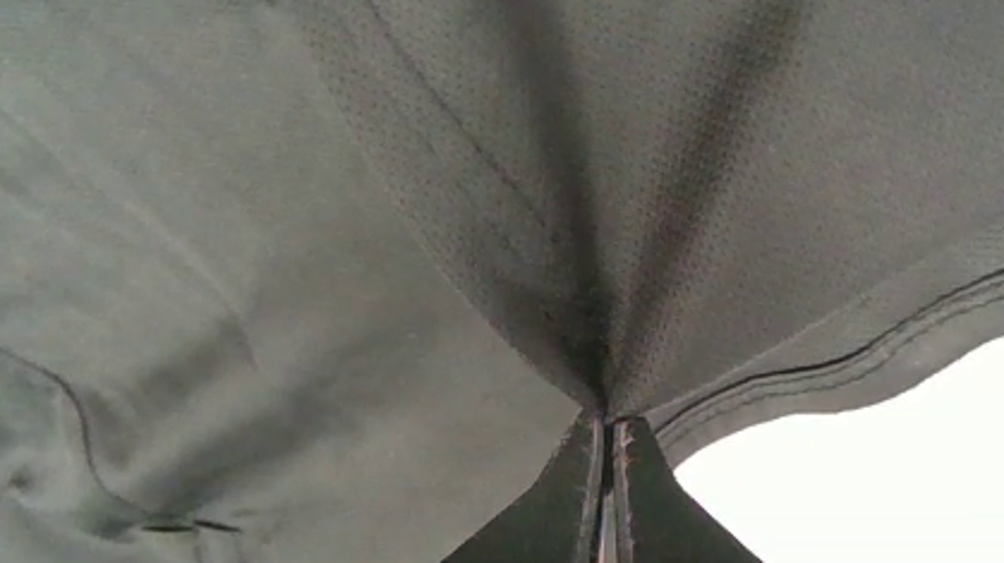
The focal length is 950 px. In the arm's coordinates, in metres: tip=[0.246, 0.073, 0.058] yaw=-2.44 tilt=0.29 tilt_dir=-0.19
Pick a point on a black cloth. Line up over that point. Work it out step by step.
Black cloth: at (360, 99)
Where the gripper would land: (647, 294)
Offset right in the image: about -0.054 m
Offset up in the image: about 0.032 m
Image right, in the arm's axes = (cos(yaw), sin(yaw)) = (cos(-2.44), sin(-2.44)) = (-0.764, -0.645)
Image up, in the arm's axes = (-sin(yaw), cos(yaw)) = (0.645, -0.764)
Move = offset right * image right + offset up * image up = -0.054 * (-0.764, -0.645) + 0.032 * (0.645, -0.764) = (0.062, 0.010) m
Goal = tip + move = (0.246, 0.073) + (0.062, 0.010) = (0.308, 0.083) m
Distance to move = sqrt(0.062^2 + 0.010^2) = 0.063 m
Lined up before moving (within 0.02 m)? 0.063 >= 0.02, so no
